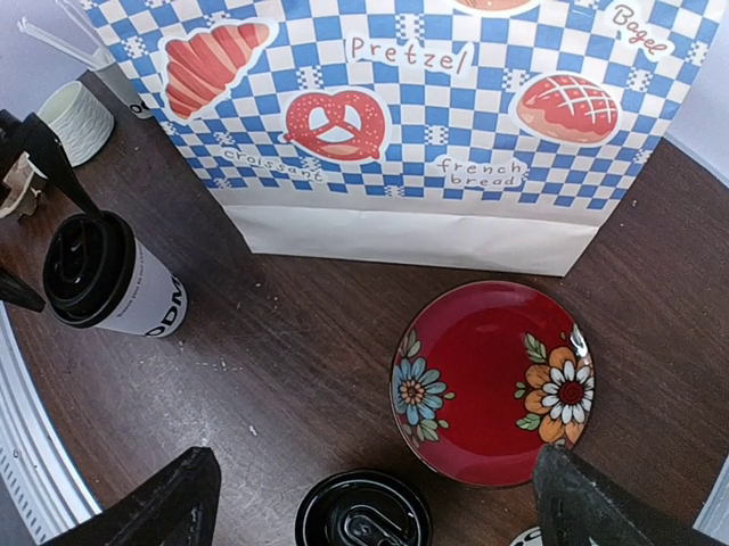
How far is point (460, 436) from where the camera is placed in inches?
10.21

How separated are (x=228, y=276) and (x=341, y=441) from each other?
17.5cm

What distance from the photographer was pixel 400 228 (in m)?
0.268

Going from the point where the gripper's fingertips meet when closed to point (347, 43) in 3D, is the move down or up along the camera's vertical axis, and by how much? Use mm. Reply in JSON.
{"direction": "up", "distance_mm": 152}

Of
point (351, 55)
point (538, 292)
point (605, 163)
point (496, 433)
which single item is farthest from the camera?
point (538, 292)

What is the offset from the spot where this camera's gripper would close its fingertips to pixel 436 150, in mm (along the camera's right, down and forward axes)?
(33, -117, 101)

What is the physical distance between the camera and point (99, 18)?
121 millimetres

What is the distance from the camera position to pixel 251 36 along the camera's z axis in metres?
0.143

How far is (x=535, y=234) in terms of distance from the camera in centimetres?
25.4

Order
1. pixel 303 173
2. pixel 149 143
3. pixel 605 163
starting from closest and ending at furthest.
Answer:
pixel 605 163 < pixel 303 173 < pixel 149 143

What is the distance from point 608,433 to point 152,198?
505 millimetres

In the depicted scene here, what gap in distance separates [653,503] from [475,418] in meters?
0.185

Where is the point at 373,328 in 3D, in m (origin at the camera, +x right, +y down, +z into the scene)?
(0.002, 0.046, 0.306)

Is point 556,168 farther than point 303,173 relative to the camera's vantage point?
No

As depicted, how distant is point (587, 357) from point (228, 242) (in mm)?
328

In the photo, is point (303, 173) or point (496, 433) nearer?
point (303, 173)

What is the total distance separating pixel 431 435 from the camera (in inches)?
10.22

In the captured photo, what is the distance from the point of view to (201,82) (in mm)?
163

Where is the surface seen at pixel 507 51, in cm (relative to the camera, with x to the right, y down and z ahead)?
(5.8, -9.2, 13.8)

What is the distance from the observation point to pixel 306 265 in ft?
1.092

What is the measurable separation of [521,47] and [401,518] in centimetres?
27.5

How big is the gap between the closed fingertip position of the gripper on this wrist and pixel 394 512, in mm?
170

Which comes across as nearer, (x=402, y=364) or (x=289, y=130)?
(x=289, y=130)

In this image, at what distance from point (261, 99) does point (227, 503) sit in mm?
292

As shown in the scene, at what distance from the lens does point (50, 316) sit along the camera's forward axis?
0.341 m

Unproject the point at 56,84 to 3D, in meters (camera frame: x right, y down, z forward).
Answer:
(-0.648, -0.383, 0.549)

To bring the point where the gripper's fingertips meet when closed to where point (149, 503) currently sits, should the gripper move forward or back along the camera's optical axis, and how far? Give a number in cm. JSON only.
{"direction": "back", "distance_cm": 2.9}
